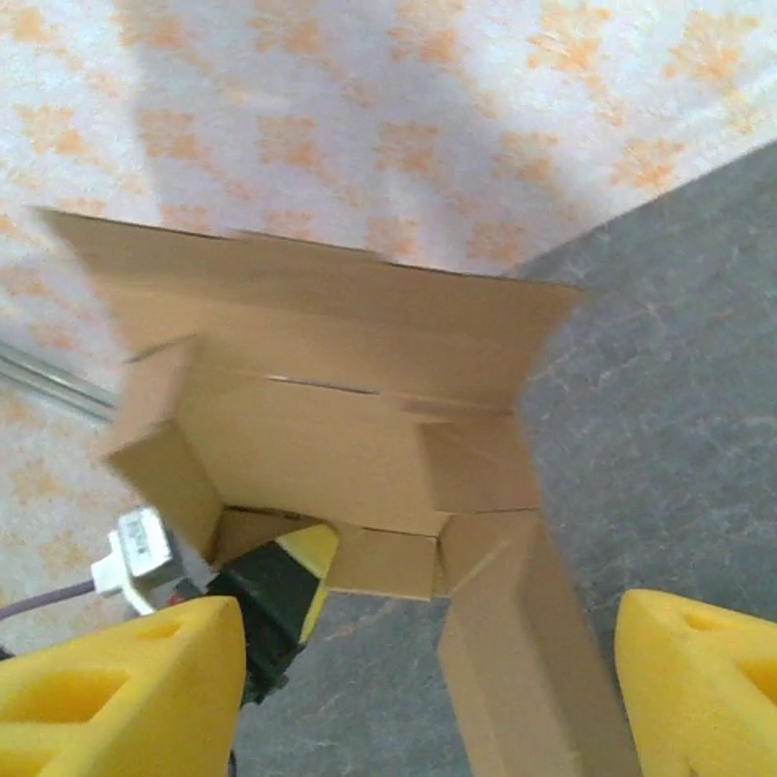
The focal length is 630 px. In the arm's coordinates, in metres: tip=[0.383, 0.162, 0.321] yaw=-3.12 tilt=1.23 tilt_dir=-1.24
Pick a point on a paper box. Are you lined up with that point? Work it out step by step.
Paper box: pixel (329, 384)
Where the gripper would land if it went straight down: right of the image
Gap right in the image ≈ -0.083 m
Gap up in the image ≈ 0.111 m
Image right, in the arm's axes = (cos(yaw), sin(yaw)) = (cos(-3.12), sin(-3.12)) = (-1.000, -0.022)
Image up, in the arm's axes = (-sin(yaw), cos(yaw)) = (0.022, -1.000)
Move = gap right · image right + gap up · image up = -0.083 · (-1.000, -0.022) + 0.111 · (0.022, -1.000) = (0.085, -0.109) m
New position = tip + move = (0.383, 0.162) + (0.085, -0.109) = (0.468, 0.053) m
Length of the move = √(0.085² + (-0.109)²) = 0.138 m
Lined up (within 0.02 m)? 0.138 ≥ 0.02, so no
